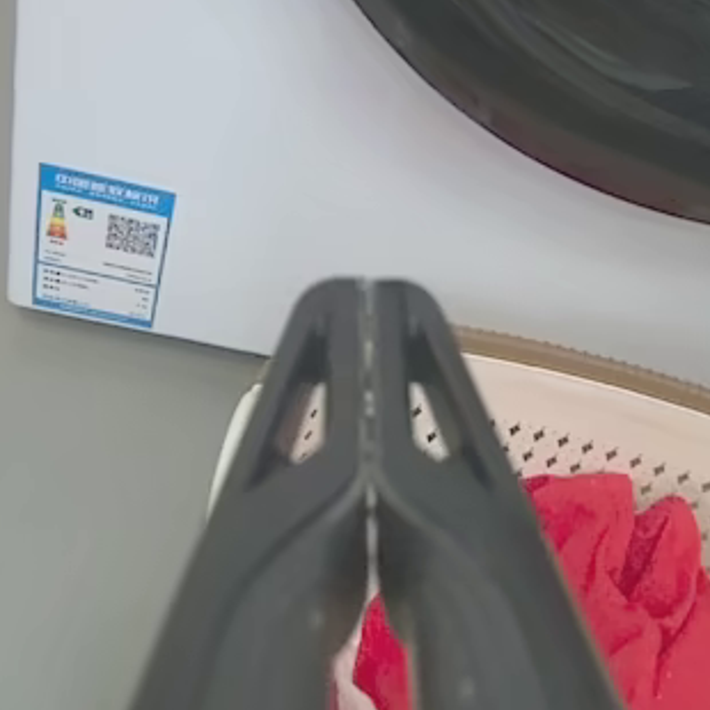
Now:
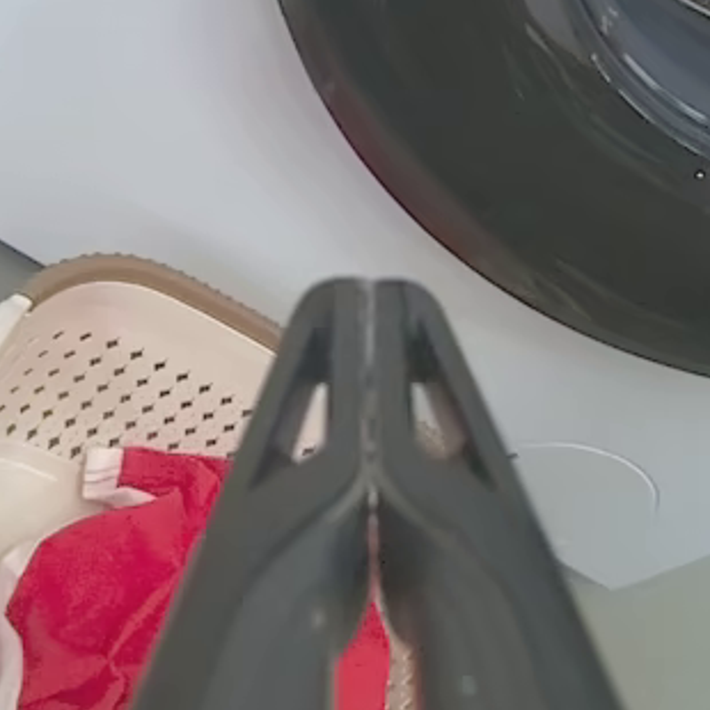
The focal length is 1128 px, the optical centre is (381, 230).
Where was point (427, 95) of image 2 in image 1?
[555, 70]
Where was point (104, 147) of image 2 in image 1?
[299, 235]
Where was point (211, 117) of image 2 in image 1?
[379, 171]
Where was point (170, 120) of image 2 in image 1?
[345, 187]
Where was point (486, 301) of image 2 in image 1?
out of view
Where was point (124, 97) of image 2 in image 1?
[298, 183]
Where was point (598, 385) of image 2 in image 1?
out of view
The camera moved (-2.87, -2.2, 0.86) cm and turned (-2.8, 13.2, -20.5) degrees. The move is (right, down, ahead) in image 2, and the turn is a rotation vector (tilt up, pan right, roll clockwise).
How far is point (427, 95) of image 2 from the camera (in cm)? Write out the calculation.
Match in image 1: (555, 70)
Lens distortion: small
Corrected for the turn = (555, 70) rotated by (2.8, -13.2, 20.5) degrees = (354, 42)
Shift in x = 354 − 427 = -73 px
Pixels from centre = 354 − 381 = -27 px
Depth = (focal length × move right − pixels from centre × move ahead) / shift = (1128 × (-2.87) − (-27) × 0.86) / (-73) = (-3237.36 − (-23.22)) / (-73) = -3214.14 / (-73) = 44.0 cm
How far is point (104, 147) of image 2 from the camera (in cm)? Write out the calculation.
Match in image 1: (299, 235)
Lens distortion: small
Corrected for the turn = (299, 235) rotated by (2.8, -13.2, 20.5) degrees = (48, 102)
Shift in x = 48 − 104 = -56 px
Pixels from centre = 48 − 381 = -333 px
Depth = (focal length × move right − pixels from centre × move ahead) / shift = (1128 × (-2.87) − (-333) × 0.86) / (-56) = (-3237.36 − (-286.38)) / (-56) = -2950.98 / (-56) = 52.7 cm
